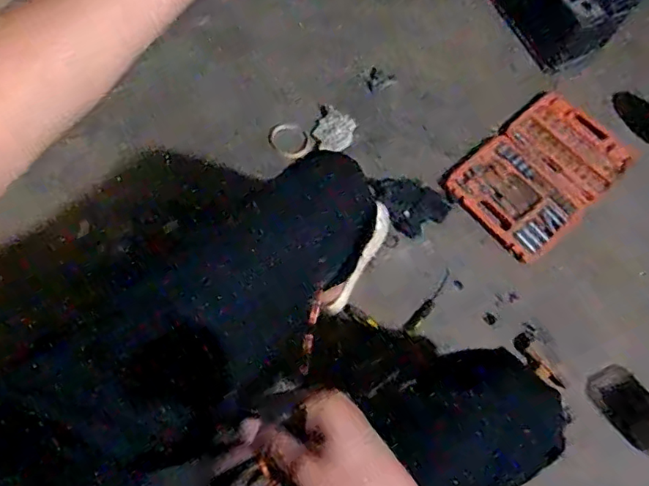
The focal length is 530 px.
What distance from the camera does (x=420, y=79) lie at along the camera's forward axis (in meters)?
1.36

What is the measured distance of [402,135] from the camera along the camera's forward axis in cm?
114.6

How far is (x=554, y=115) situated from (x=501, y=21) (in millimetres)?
279

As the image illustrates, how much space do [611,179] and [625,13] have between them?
1.209 ft

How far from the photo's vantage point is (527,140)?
1.15 meters

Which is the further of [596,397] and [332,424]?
[596,397]

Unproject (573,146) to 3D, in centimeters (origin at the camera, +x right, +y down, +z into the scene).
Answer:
(55.4, -21.5, 116.4)

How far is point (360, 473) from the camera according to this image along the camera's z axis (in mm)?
309

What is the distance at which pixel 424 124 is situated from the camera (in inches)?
45.92

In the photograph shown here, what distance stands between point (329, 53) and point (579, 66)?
0.61m

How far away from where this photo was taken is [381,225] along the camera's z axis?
1.07 m

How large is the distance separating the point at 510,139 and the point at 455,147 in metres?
0.12

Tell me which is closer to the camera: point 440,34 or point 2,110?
point 2,110

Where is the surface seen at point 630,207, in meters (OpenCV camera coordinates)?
(0.693, -0.080, 1.185)

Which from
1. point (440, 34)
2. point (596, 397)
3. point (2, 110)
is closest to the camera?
point (2, 110)

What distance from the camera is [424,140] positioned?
1.15 m

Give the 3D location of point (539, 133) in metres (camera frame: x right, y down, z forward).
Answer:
(0.479, -0.244, 1.169)

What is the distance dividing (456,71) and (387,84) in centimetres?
24.6

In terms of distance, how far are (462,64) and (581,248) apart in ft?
1.78

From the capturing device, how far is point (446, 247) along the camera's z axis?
1.08 meters

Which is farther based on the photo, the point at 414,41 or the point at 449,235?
the point at 414,41

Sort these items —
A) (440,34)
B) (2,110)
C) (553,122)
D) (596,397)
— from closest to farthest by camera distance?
(2,110) < (596,397) < (553,122) < (440,34)

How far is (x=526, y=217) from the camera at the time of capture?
108.6 centimetres
